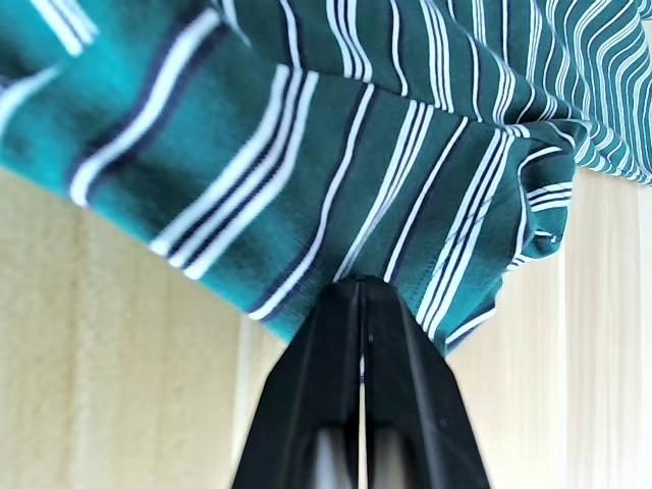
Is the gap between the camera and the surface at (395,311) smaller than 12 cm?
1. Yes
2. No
1. Yes
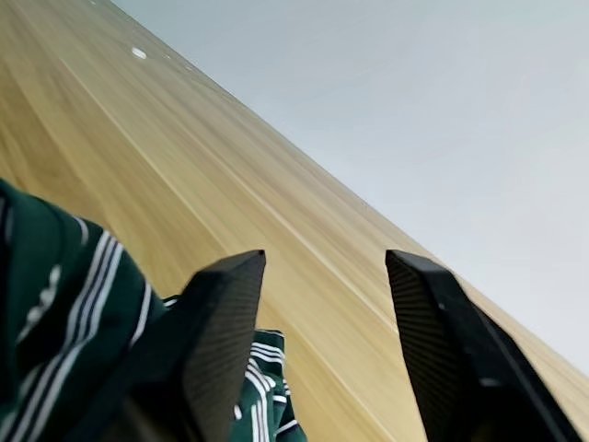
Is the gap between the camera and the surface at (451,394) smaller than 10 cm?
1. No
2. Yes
2. Yes
